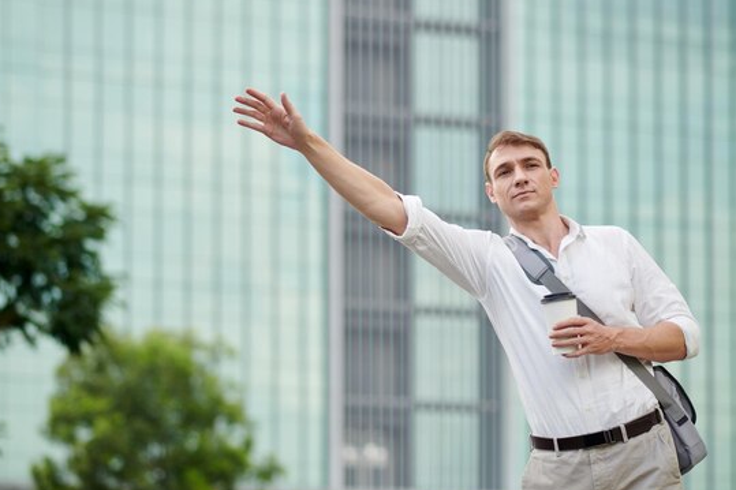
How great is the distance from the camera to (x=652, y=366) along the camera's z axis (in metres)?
6.12

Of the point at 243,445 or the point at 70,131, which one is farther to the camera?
the point at 70,131

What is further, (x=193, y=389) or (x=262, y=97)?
(x=193, y=389)

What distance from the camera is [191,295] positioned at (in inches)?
3139

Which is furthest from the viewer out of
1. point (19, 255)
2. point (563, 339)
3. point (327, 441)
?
point (327, 441)

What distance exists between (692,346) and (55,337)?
18.7 m

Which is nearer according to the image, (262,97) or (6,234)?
(262,97)

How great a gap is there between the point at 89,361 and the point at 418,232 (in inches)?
2040

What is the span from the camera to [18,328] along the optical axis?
23.5 meters

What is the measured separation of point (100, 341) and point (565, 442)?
19941 millimetres

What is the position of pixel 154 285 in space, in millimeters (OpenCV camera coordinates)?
(-8745, 1682, 79159)

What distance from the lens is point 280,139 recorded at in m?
6.16

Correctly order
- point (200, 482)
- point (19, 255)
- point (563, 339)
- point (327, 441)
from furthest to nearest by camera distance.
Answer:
point (327, 441)
point (200, 482)
point (19, 255)
point (563, 339)

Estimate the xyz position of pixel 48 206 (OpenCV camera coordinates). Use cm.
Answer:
(-413, -49, 2494)

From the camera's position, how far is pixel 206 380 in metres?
55.6

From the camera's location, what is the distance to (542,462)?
6017 mm

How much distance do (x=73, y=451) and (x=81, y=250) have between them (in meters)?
30.9

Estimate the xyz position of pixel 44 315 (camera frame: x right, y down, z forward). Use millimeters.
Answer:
(-4027, 883, 23987)

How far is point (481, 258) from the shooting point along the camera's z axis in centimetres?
616

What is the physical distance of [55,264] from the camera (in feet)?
79.6

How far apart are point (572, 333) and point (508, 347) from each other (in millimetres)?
413

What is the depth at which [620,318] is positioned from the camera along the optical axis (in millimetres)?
6057

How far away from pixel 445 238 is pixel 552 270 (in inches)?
13.8
